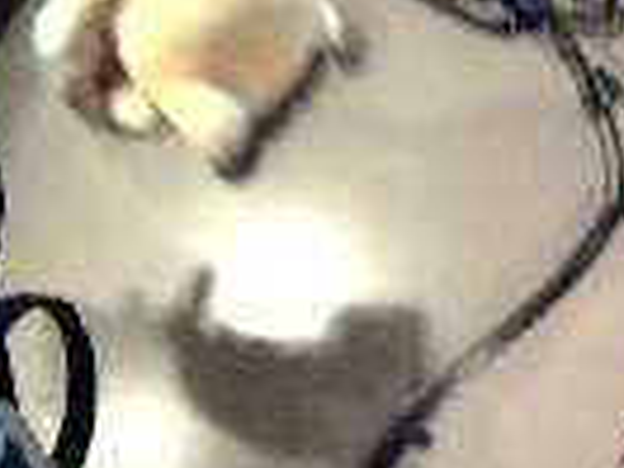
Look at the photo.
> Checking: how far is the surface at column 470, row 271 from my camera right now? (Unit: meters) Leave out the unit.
0.164
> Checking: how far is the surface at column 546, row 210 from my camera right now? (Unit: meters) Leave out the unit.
0.171
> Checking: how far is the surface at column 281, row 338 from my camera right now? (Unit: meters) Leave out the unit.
0.158
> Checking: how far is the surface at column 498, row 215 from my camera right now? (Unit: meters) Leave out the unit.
0.170
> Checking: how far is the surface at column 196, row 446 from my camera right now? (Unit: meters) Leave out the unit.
0.148
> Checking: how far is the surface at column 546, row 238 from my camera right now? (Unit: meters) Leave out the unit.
0.168
